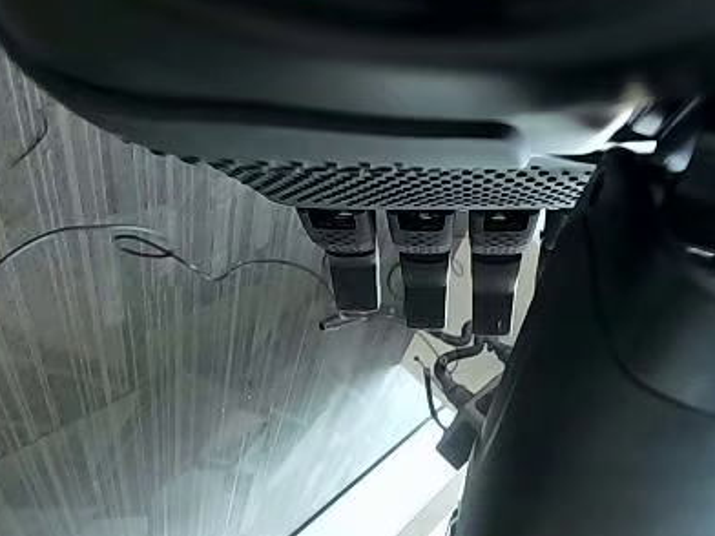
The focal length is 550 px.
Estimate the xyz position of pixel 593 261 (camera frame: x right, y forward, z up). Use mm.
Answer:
(27, 61, 1)

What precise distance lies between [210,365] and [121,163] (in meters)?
0.524

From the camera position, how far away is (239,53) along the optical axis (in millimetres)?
55

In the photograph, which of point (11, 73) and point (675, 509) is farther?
point (11, 73)

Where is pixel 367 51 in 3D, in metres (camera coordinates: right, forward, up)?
(0.001, 0.051, 0.019)

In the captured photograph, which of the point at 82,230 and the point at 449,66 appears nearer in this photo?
the point at 449,66

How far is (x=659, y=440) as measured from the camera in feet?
0.192

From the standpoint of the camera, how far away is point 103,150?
886 mm

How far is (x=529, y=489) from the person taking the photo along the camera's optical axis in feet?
0.233

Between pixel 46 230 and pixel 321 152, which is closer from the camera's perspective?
pixel 321 152

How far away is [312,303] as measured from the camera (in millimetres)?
1362

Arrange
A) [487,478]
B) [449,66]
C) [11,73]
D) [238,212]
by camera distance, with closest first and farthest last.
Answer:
1. [449,66]
2. [487,478]
3. [11,73]
4. [238,212]

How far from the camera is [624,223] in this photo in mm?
57

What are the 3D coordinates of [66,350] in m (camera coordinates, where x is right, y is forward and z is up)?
(-0.484, 1.057, -0.147)

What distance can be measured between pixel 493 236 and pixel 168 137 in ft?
0.356

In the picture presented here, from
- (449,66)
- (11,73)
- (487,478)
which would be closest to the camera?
(449,66)

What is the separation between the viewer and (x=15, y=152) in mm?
823

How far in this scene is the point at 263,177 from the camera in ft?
0.319

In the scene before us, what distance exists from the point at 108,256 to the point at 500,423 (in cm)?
100.6

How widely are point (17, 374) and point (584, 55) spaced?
1.150 metres

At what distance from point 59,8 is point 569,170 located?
0.221 ft

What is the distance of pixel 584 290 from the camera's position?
2.42 inches

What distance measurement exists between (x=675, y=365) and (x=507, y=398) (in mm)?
26
